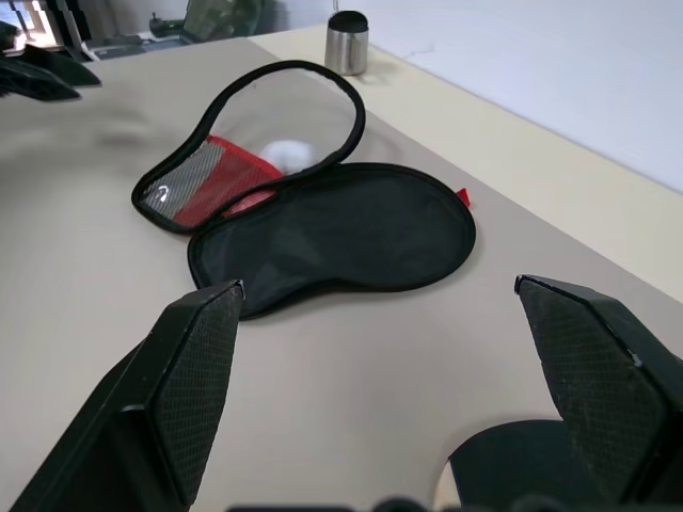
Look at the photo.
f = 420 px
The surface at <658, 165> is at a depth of 50.0 centimetres.
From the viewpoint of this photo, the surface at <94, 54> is 101.4 centimetres away.
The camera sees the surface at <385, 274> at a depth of 35.8 centimetres.
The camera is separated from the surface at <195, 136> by 45.2 centimetres.
